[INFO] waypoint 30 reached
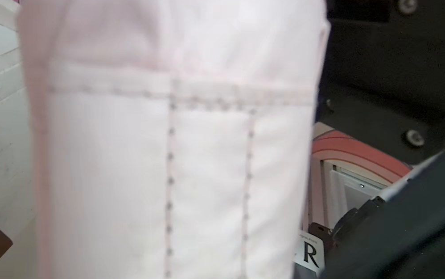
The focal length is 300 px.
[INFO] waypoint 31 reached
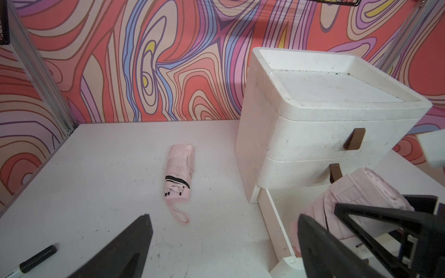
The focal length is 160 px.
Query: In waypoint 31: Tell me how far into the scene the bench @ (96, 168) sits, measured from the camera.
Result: 40.6 centimetres
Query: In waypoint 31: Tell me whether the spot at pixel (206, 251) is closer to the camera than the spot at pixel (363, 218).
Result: no
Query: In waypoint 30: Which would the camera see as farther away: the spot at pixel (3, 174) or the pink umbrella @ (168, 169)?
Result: the spot at pixel (3, 174)
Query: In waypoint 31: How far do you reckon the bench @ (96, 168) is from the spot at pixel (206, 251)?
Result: 34.5 centimetres
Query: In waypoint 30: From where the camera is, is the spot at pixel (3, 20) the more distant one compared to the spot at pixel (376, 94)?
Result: yes
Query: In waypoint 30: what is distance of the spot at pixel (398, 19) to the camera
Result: 12.1 centimetres
